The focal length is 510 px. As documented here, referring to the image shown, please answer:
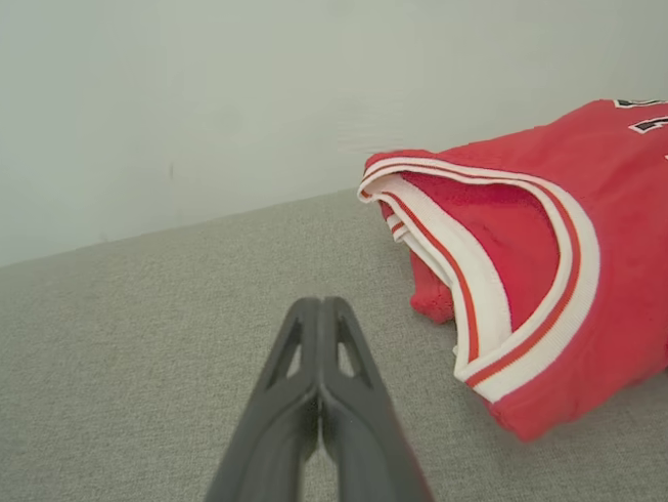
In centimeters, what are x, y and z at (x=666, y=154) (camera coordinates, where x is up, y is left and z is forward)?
(4.5, -15.6, 23.4)

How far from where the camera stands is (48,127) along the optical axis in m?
0.571

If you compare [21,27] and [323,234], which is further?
[21,27]

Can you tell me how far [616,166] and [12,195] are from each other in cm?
64.5

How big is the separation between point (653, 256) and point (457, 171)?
98 millimetres

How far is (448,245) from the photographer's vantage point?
242 millimetres

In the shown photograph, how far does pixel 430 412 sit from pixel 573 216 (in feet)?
0.339

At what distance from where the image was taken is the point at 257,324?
0.290 meters

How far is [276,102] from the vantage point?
568mm

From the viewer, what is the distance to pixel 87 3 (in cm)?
51.0

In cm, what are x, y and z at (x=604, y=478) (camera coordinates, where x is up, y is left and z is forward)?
(-8.4, -10.0, 18.2)

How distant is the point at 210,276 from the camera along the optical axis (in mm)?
347

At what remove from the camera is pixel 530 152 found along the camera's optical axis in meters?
0.254

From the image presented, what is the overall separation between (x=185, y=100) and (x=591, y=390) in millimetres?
515

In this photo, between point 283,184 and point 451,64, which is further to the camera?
point 283,184

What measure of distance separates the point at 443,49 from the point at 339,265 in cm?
33.8

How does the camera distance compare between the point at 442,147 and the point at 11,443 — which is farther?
the point at 442,147

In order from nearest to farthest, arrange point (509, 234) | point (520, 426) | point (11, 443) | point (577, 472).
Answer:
point (520, 426)
point (577, 472)
point (509, 234)
point (11, 443)

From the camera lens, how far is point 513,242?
0.223m

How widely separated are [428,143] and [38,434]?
19.09 inches

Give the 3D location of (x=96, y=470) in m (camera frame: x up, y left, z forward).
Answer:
(-0.101, 0.110, 0.229)

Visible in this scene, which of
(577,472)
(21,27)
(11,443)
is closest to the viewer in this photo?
(577,472)

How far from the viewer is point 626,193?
0.710ft
